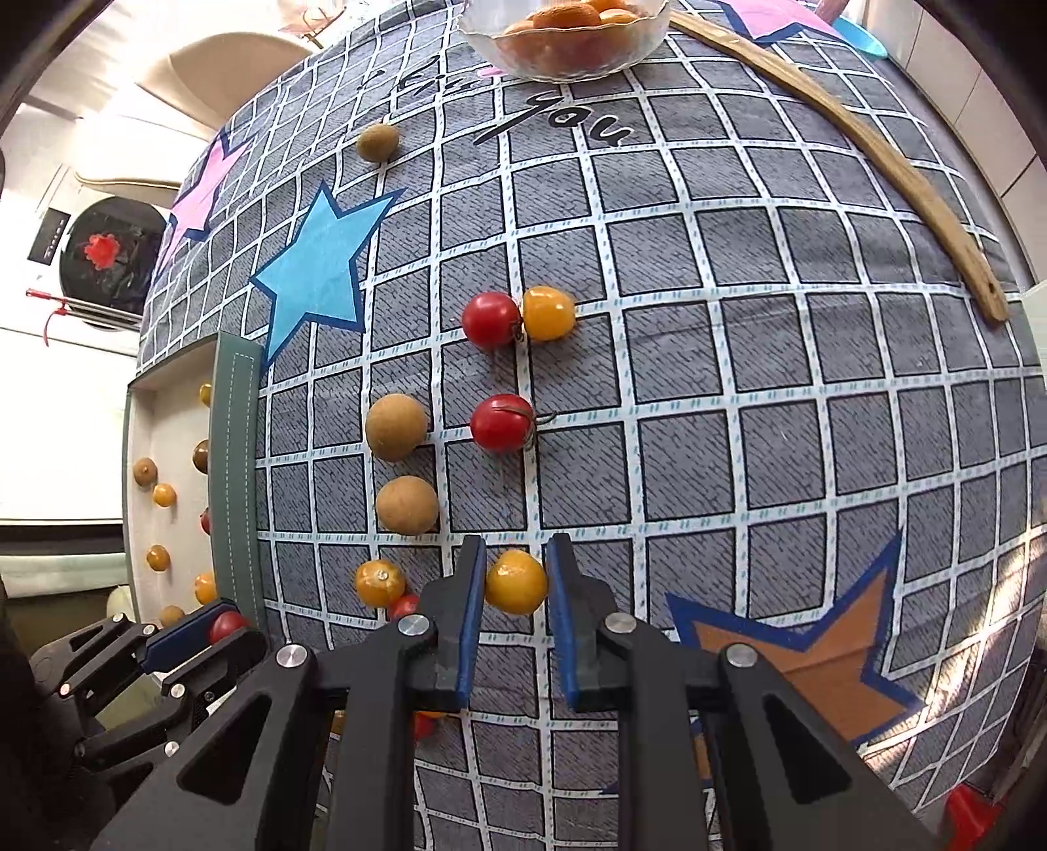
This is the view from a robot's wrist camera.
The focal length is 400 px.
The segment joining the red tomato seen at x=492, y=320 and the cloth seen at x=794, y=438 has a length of 12 centimetres.
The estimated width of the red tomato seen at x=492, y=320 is 2 centimetres.
